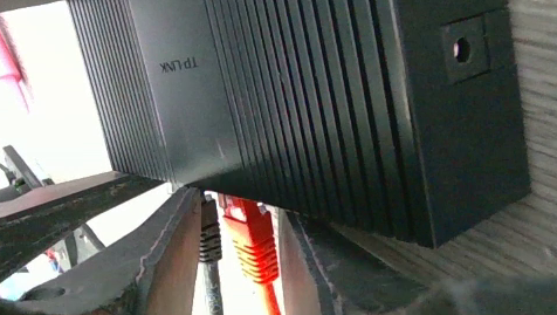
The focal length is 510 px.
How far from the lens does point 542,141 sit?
0.09m

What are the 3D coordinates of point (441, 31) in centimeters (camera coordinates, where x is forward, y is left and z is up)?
(7.7, -2.4, 1.9)

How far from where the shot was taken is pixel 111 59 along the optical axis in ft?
0.51

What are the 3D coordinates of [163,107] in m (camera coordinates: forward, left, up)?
(0.138, 0.032, 0.014)

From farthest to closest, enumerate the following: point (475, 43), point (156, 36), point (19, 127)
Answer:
point (19, 127) > point (156, 36) > point (475, 43)

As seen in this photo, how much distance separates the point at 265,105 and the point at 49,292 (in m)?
0.05

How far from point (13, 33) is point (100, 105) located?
0.832 feet

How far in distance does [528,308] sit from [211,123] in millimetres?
94

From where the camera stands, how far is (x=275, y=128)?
0.10 m

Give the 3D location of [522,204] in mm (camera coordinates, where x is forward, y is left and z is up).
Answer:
(96, -45, -9)

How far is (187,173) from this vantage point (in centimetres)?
13.9

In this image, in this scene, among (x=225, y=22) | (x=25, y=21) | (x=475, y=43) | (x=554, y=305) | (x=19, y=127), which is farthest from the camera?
(x=19, y=127)

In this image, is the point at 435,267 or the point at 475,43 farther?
the point at 435,267

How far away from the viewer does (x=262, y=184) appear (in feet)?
0.37

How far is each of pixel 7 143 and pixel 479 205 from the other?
584 millimetres

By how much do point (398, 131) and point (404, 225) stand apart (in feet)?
0.05

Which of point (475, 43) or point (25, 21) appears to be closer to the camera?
point (475, 43)

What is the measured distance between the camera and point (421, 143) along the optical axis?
7.7 centimetres

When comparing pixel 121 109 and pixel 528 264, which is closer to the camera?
pixel 528 264

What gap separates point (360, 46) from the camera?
0.08 metres

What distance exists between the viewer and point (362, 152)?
0.09m

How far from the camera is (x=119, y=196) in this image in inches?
6.66

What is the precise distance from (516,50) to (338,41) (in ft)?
0.10
